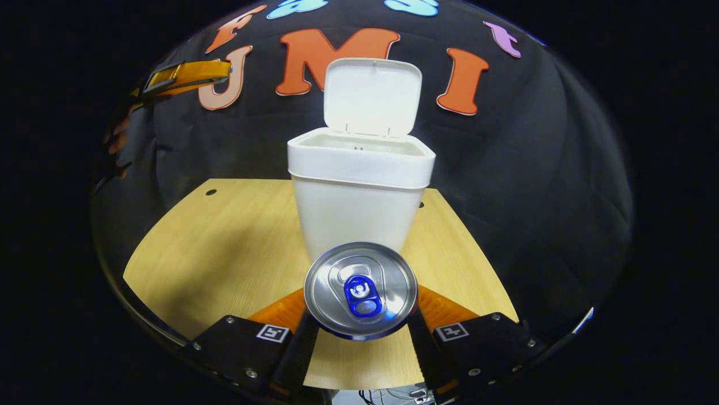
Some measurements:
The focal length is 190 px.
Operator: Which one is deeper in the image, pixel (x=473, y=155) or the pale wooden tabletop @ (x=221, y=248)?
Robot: pixel (x=473, y=155)
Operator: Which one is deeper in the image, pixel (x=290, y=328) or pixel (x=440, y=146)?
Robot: pixel (x=440, y=146)
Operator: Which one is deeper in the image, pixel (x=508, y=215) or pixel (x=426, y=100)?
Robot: pixel (x=508, y=215)
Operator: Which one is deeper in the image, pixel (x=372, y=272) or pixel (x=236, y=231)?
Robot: pixel (x=236, y=231)
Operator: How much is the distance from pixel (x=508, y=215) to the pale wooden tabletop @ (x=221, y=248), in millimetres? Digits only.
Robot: 843
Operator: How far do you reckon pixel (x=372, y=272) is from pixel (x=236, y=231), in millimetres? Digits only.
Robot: 356
